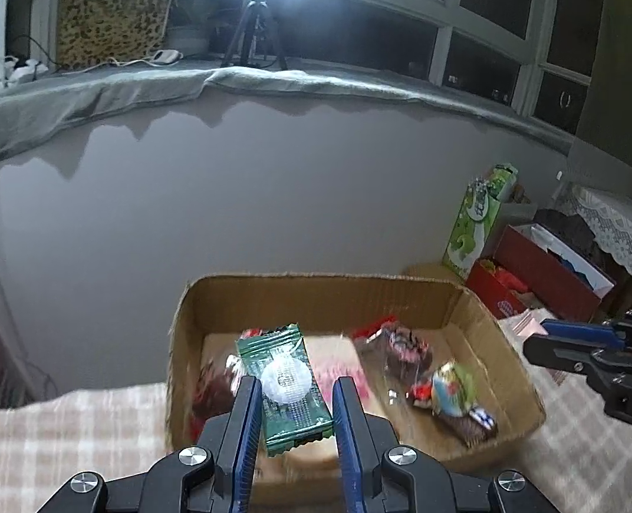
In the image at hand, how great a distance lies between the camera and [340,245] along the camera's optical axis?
31.37 inches

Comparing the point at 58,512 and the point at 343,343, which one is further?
the point at 343,343

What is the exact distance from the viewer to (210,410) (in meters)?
0.212

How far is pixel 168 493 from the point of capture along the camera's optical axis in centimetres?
5.9

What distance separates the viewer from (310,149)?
0.648m

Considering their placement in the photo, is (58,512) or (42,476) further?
(42,476)

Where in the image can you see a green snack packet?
(289, 391)

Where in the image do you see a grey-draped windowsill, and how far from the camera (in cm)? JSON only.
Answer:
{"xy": [244, 85], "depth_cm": 53.5}

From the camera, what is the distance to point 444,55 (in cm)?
143.3

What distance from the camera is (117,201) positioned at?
544 mm

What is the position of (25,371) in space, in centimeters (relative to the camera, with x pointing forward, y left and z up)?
(60.0, 66.0, -24.3)

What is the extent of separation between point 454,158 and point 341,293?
62.9 cm

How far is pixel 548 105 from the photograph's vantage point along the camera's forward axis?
1716 mm

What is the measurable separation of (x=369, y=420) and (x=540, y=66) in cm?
230.1

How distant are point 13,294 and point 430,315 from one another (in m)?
0.719

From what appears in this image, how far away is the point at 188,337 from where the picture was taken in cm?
25.7

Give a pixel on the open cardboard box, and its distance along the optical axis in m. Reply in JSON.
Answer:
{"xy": [499, 349], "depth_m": 0.276}

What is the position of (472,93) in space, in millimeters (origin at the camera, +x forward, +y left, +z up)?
(1627, -809, 856)

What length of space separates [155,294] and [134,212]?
0.589 ft

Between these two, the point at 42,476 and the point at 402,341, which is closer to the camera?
the point at 42,476
